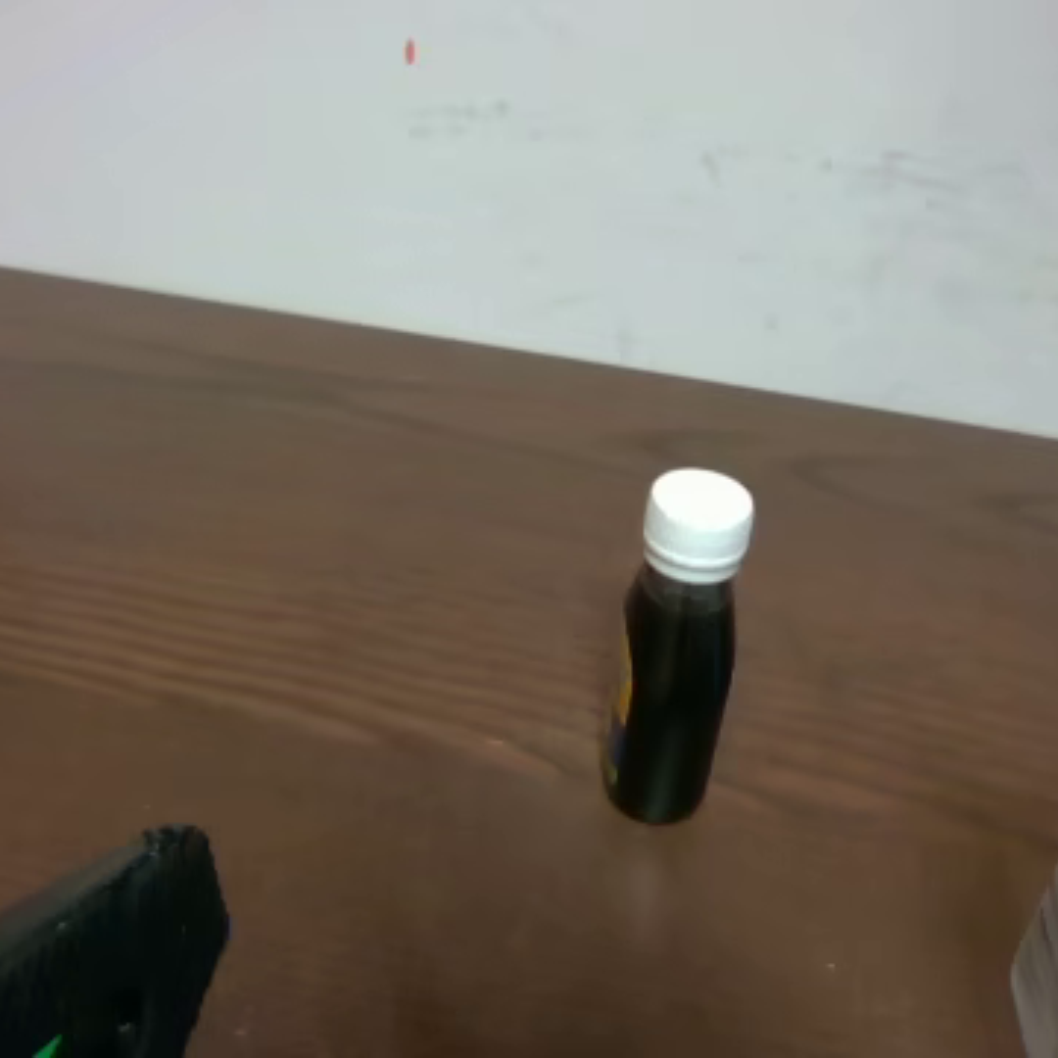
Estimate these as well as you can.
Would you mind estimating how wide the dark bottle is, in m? 0.032
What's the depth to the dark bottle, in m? 0.282
